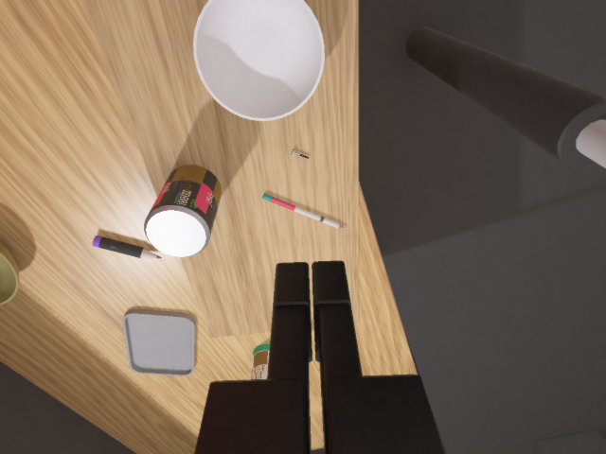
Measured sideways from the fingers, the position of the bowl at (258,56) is 4.9 centimetres to the left.
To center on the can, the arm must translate left.
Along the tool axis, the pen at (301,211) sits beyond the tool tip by 36.3 centimetres.
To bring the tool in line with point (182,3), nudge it left.
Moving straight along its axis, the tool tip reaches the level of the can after 25.5 centimetres.
